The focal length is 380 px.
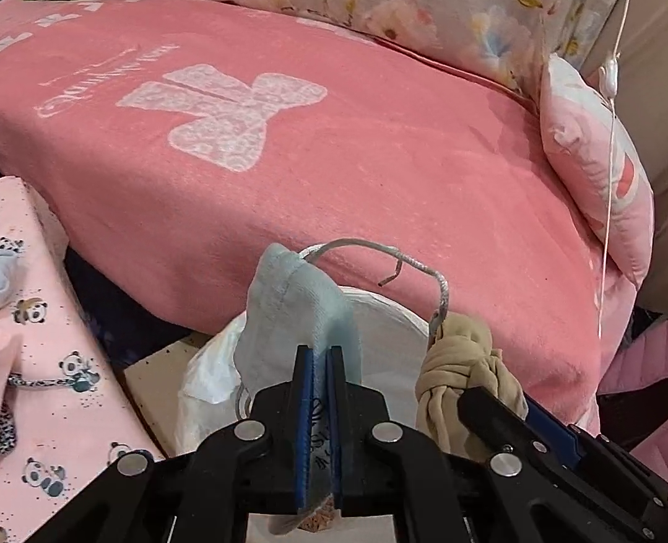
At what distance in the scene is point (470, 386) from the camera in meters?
0.173

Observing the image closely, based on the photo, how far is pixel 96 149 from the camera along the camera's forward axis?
1.126 ft

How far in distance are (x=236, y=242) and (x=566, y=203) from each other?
552 millimetres

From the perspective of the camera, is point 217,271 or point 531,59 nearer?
point 217,271

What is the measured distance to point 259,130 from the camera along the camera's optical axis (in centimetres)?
42.1

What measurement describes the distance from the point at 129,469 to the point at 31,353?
0.254m

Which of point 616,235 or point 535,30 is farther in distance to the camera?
point 535,30

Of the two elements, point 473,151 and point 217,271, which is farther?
point 473,151

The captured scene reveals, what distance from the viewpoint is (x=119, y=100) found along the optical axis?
388mm

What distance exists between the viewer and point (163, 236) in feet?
1.268

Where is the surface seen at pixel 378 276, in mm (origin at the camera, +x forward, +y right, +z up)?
(350, 41, -5)

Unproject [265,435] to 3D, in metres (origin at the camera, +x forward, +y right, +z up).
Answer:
(0.080, -0.015, -0.037)

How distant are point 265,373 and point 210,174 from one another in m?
0.265

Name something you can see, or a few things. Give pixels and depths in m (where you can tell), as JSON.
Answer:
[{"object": "grey drawstring pouch", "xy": [296, 301], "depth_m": 0.143}, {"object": "panda-print cushion", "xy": [24, 473]}, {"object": "hanging cord", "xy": [614, 78]}, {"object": "pink blanket", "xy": [314, 152], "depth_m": 0.422}, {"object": "white-lined trash bin", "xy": [394, 343], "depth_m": 0.362}]

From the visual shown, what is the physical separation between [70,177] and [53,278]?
172mm

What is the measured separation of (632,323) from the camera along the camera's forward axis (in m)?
0.858

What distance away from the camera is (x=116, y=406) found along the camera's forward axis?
9.10 inches

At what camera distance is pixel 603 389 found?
0.661m
